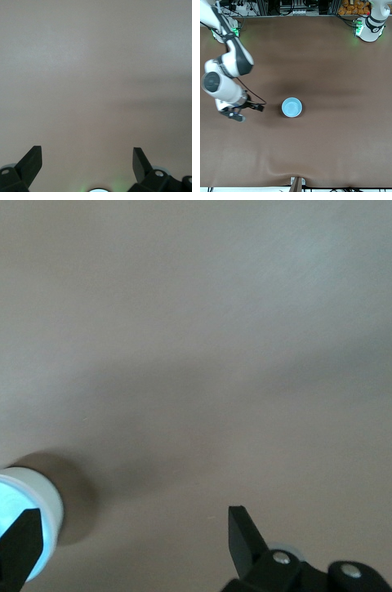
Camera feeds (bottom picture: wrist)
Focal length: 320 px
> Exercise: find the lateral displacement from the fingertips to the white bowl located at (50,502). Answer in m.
Roughly 0.097 metres left for the white bowl located at (50,502).
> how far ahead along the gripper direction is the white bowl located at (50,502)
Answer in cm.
Still 15.4 centimetres.
